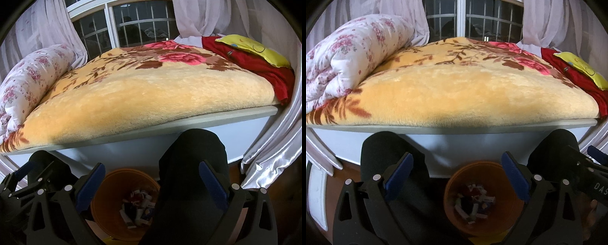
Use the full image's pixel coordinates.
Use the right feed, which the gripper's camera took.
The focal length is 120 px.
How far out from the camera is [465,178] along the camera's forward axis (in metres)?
0.43

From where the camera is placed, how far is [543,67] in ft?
1.36

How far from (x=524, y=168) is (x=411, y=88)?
0.627 feet

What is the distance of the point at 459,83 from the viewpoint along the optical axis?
190 millimetres

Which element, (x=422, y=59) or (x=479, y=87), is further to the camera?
(x=422, y=59)

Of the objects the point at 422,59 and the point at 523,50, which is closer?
the point at 422,59

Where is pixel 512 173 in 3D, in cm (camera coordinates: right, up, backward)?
(4.5, -4.3, -8.3)

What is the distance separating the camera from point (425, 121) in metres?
0.17

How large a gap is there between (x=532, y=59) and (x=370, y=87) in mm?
724

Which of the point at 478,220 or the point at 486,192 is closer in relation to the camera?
the point at 478,220

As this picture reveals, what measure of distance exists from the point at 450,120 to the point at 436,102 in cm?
3.5

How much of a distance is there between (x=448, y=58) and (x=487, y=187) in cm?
55.7

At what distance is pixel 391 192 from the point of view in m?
0.06

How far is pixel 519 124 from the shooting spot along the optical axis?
198 millimetres

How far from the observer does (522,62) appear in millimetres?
408

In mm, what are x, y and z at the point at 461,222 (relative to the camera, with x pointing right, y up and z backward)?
(16, -384, -322)

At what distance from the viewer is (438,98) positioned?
176mm
